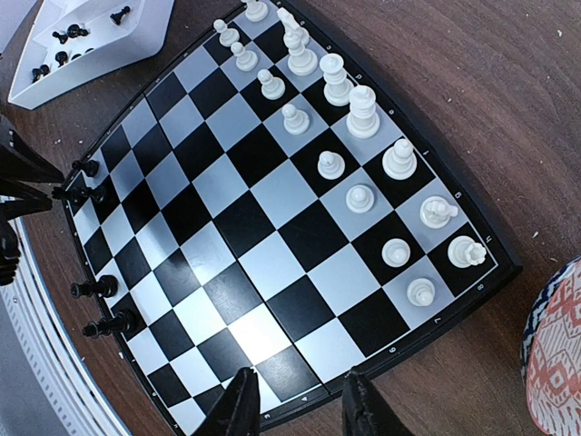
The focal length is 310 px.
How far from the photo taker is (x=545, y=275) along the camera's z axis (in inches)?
6.11

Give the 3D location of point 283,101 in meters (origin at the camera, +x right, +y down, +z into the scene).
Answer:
(-0.008, -0.074, 0.191)

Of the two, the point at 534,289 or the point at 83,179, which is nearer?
the point at 534,289

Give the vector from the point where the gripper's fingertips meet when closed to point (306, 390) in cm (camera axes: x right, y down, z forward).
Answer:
(0.5, 5.5, 8.2)

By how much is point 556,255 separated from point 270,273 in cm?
19.3

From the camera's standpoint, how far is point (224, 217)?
195 mm

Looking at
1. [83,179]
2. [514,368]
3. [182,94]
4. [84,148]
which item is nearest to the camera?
[514,368]

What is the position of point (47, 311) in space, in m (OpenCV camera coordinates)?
(-0.289, 0.111, 0.267)

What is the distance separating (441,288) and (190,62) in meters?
0.240

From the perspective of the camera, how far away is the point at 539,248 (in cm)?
15.8

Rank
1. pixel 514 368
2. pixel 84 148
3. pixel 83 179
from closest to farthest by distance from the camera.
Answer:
pixel 514 368, pixel 83 179, pixel 84 148

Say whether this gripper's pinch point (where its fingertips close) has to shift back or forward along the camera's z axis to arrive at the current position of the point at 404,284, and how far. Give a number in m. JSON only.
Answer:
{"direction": "forward", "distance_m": 0.072}

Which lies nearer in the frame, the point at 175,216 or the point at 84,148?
the point at 175,216

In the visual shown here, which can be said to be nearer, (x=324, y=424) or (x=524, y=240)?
(x=524, y=240)

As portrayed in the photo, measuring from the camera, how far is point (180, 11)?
246 mm

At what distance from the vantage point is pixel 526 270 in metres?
0.159

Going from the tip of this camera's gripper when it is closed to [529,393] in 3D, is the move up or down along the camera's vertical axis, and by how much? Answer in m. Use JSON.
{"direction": "down", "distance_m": 0.035}

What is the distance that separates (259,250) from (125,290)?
0.120 m

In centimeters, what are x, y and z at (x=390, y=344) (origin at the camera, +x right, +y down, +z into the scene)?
(5.6, 7.5, 16.4)

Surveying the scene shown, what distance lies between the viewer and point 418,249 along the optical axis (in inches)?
6.45

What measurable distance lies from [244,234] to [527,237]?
185 mm

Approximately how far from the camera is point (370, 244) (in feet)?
0.561

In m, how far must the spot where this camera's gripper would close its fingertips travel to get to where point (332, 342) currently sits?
0.085

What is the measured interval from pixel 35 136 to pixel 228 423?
0.431m

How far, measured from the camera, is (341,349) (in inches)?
6.72

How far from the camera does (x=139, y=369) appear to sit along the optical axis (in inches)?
8.13

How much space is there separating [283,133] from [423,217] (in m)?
0.098
